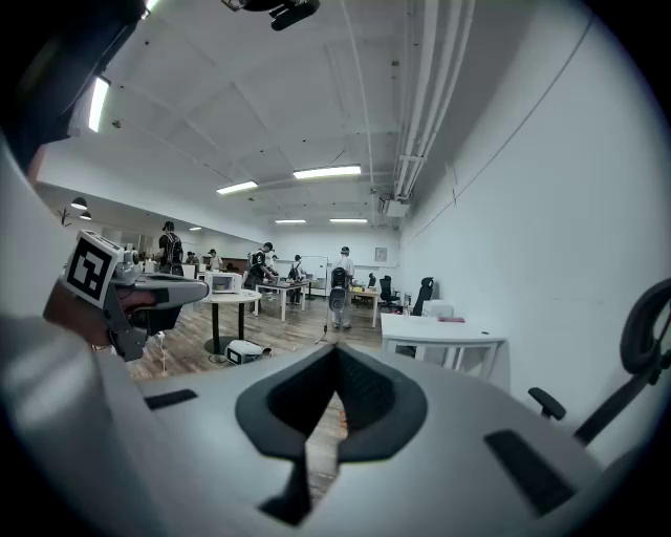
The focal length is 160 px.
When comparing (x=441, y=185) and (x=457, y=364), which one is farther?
(x=441, y=185)

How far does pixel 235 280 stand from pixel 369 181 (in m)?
3.361

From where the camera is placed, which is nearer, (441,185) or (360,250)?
(441,185)

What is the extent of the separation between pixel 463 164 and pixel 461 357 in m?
2.049

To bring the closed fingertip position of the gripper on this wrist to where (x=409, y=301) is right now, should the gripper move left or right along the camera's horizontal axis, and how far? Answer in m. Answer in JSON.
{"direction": "right", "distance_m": 0.644}

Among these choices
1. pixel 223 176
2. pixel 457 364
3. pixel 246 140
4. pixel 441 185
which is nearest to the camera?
pixel 457 364

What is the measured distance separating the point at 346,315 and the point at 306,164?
11.249 ft

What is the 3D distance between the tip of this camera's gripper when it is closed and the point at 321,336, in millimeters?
2741

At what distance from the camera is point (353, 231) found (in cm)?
551.5

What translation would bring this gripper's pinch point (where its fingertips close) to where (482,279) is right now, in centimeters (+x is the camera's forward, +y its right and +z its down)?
(99.6, 131.0, 5.6)

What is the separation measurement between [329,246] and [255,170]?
3.358 m

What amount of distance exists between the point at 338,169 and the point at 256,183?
5.752ft

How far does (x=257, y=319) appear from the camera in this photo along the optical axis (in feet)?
9.958

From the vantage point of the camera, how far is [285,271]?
5.809 metres

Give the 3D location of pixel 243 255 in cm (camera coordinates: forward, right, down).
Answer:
(483.3, -302.8, -39.0)

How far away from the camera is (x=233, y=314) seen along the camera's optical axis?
3065 mm

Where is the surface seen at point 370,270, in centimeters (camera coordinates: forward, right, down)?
(543.7, 123.3, 10.3)

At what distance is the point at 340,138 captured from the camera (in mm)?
2467

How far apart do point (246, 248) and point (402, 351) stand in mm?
5138

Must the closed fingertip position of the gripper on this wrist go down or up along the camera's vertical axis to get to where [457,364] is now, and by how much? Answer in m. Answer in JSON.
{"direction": "down", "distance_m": 0.915}

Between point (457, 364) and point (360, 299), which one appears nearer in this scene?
point (457, 364)

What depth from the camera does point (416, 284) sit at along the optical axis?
3225 millimetres

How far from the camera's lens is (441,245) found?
2.035 metres

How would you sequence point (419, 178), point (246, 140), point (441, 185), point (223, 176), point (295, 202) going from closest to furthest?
point (441, 185) → point (246, 140) → point (419, 178) → point (223, 176) → point (295, 202)

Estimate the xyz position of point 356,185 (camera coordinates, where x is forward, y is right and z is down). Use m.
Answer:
(3.752, 0.554, -2.086)

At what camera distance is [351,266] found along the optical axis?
3.283 metres

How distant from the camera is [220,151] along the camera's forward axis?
2.611 metres
